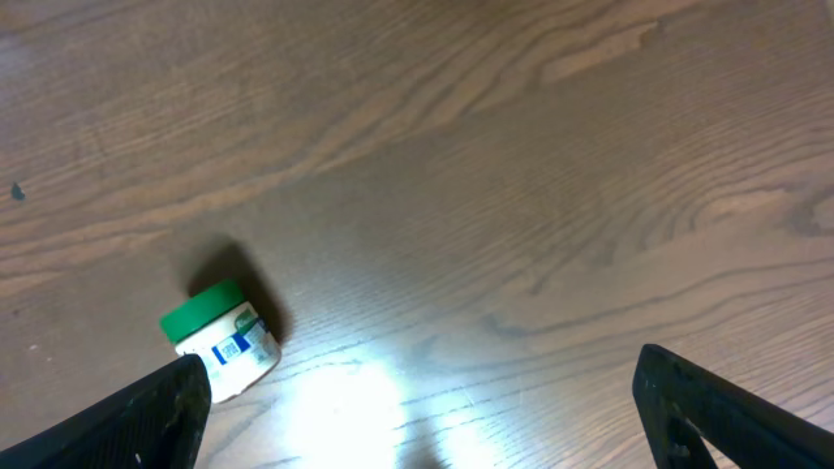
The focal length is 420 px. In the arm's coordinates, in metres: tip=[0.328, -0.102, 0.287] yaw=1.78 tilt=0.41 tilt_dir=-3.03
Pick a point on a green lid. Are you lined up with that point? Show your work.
Green lid: at (201, 310)
Spot straight below the gripper: (402, 263)
Error right in the image ≈ -0.157 m
Error up in the image ≈ -0.031 m
Image right, in the arm's axes = (cos(yaw), sin(yaw)) = (cos(1.78), sin(1.78)) = (-0.208, 0.978)
Image up, in the arm's axes = (-sin(yaw), cos(yaw)) = (-0.978, -0.208)
Move = error right · image right + error up · image up = -0.157 · (-0.208, 0.978) + (-0.031) · (-0.978, -0.208) = (0.063, -0.147) m
Goal = tip + move = (0.328, -0.102) + (0.063, -0.147) = (0.391, -0.249) m
Distance to move = √(0.063² + (-0.147)²) = 0.160 m
Lined up (within 0.02 m)? 0.160 ≥ 0.02, so no
